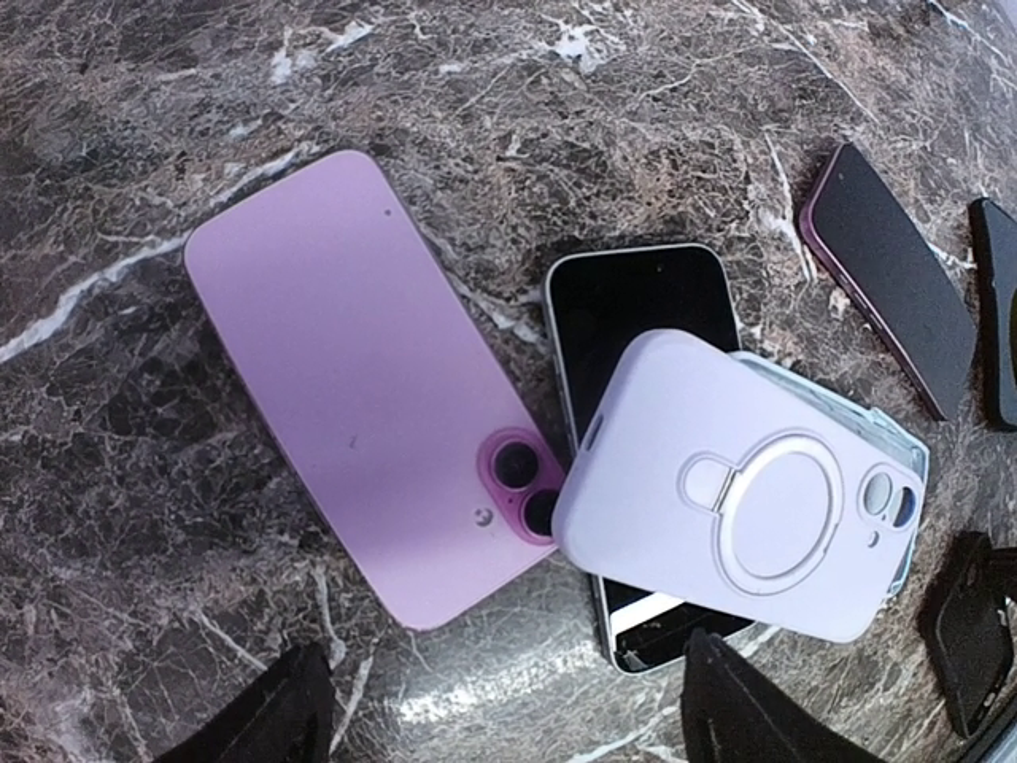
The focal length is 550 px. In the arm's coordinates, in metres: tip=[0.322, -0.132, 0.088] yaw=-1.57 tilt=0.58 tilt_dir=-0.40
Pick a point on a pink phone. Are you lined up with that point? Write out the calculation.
Pink phone: at (410, 441)
Spot straight below the gripper: (452, 586)
Error right in the image: about -0.012 m
Error up in the image: about 0.045 m
Image right, in the arm's axes = (cos(yaw), sin(yaw)) = (cos(-1.57), sin(-1.57)) = (0.001, -1.000)
Image up, in the arm's axes = (-sin(yaw), cos(yaw)) = (1.000, 0.001)
Move = error right * image right + error up * image up = -0.012 * (0.001, -1.000) + 0.045 * (1.000, 0.001) = (0.045, 0.012) m
Target = tip + move = (0.322, -0.132) + (0.045, 0.012) = (0.367, -0.120) m
Distance to move = sqrt(0.045^2 + 0.012^2) = 0.047 m
Lined up (within 0.02 m)? 0.047 >= 0.02, so no
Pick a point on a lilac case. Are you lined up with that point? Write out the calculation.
Lilac case: at (715, 493)
Spot straight below the gripper: (452, 586)
Error right in the image: about 0.076 m
Error up in the image: about 0.026 m
Image right, in the arm's axes = (cos(yaw), sin(yaw)) = (cos(-1.57), sin(-1.57)) = (0.001, -1.000)
Image up, in the arm's axes = (-sin(yaw), cos(yaw)) = (1.000, 0.001)
Move = error right * image right + error up * image up = 0.076 * (0.001, -1.000) + 0.026 * (1.000, 0.001) = (0.026, -0.076) m
Target = tip + move = (0.322, -0.132) + (0.026, -0.076) = (0.348, -0.208) m
Distance to move = sqrt(0.026^2 + (-0.076)^2) = 0.080 m
Lined up (within 0.02 m)? 0.080 >= 0.02, so no
